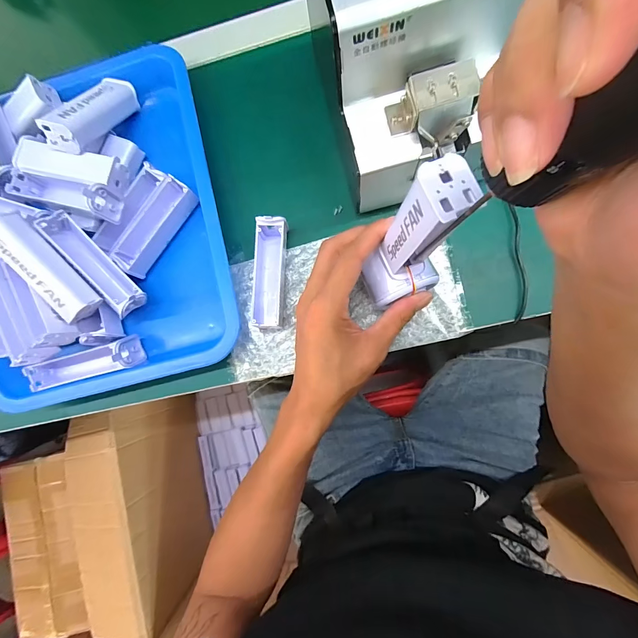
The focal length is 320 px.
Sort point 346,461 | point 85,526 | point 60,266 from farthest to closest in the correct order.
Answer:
1. point 85,526
2. point 346,461
3. point 60,266

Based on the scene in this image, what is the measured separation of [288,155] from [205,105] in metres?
0.101

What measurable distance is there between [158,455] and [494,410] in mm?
715

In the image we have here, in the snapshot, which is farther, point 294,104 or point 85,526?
point 85,526

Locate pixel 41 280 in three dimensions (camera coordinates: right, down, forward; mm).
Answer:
(-236, -32, 277)

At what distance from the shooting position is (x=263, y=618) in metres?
0.275

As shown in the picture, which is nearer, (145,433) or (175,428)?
(145,433)

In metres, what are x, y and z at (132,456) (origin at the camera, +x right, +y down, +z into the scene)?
(-0.399, 0.294, 0.693)

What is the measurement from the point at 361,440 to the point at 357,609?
21.0cm

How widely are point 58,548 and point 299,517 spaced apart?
2.134 feet

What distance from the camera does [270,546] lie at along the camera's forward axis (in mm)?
299

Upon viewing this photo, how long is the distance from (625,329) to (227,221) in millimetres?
324

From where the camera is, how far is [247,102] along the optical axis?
0.345 meters

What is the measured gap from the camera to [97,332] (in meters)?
0.298

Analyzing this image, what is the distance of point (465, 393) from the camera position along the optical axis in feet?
1.626

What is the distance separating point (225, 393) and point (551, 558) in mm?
841

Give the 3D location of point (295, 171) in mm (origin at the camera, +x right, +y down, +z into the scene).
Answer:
(-25, -158, 347)

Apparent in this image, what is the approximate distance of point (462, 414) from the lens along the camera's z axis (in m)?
0.475

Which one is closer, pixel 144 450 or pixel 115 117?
pixel 115 117

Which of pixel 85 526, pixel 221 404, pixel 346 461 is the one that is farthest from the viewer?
pixel 221 404

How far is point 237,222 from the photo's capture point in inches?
13.44

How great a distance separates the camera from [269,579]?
0.305 meters

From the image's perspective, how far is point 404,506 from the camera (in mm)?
382
